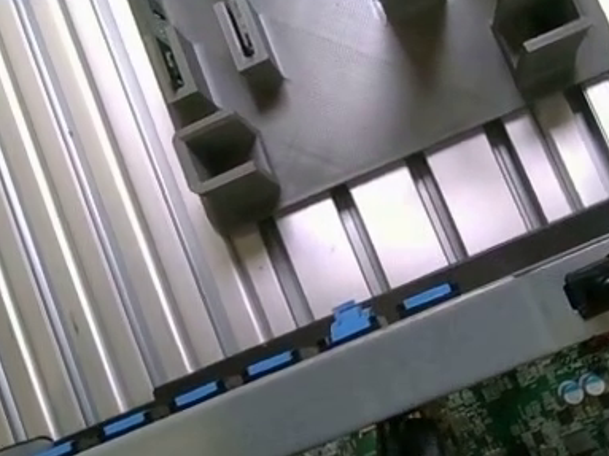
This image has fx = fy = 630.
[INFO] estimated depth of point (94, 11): 34.8 cm
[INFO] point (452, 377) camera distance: 11.8 cm
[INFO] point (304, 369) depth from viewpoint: 12.5 cm
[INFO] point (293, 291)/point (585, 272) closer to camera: point (585, 272)
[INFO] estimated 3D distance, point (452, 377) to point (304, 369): 2.9 cm
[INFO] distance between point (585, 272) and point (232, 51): 21.8 cm
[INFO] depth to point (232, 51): 29.5 cm
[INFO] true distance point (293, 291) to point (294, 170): 5.8 cm
